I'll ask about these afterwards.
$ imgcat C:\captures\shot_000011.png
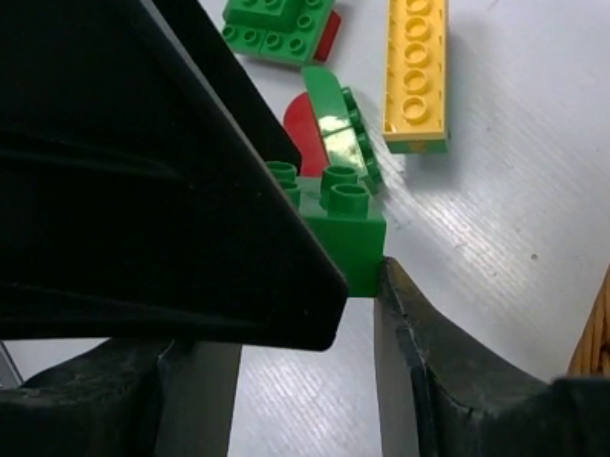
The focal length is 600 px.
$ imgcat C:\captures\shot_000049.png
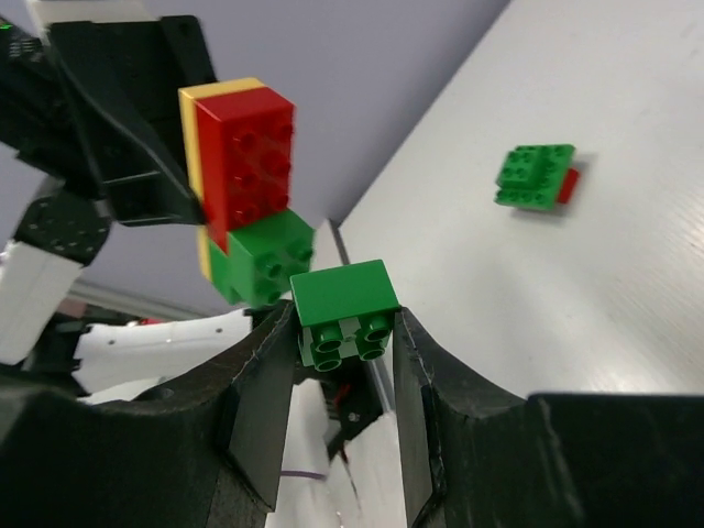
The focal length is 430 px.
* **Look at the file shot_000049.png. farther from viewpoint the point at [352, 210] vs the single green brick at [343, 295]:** the point at [352, 210]
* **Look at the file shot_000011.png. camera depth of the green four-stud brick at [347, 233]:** 0.134 m
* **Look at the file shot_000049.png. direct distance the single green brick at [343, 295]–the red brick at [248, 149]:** 0.063 m
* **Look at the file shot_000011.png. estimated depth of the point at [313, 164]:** 0.335 m
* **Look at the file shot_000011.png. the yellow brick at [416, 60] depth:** 0.311 m
